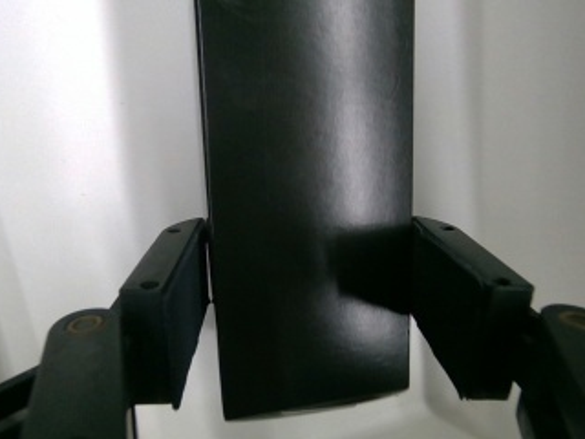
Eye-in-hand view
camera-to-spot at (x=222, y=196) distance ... 0.07 meters
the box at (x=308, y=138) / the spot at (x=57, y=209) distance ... 0.10 meters
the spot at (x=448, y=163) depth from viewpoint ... 0.16 meters
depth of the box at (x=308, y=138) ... 0.08 meters
